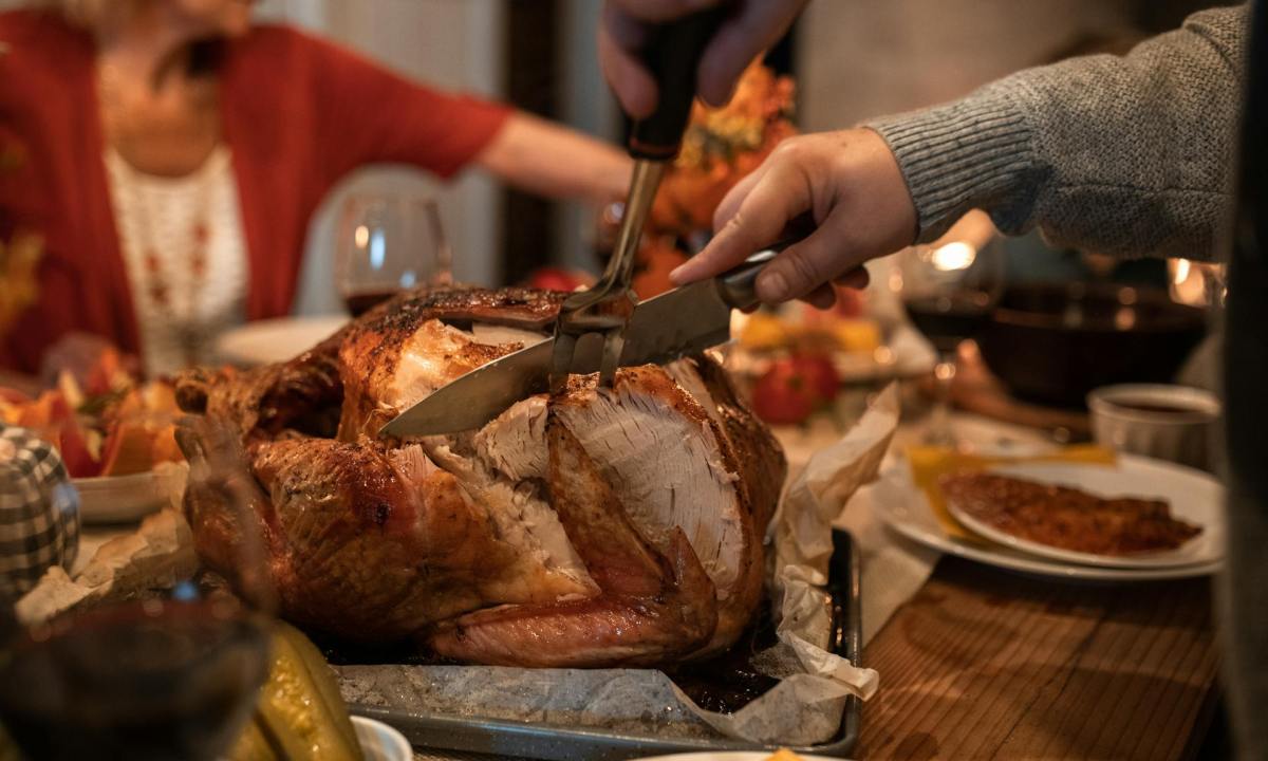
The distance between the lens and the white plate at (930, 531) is 126.9 centimeters.
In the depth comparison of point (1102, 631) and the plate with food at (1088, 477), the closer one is point (1102, 631).
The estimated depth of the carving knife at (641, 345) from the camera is 102.6 centimeters.
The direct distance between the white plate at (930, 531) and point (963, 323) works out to 36.1 centimeters.
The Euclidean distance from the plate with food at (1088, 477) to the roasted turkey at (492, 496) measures 60.2 centimeters.
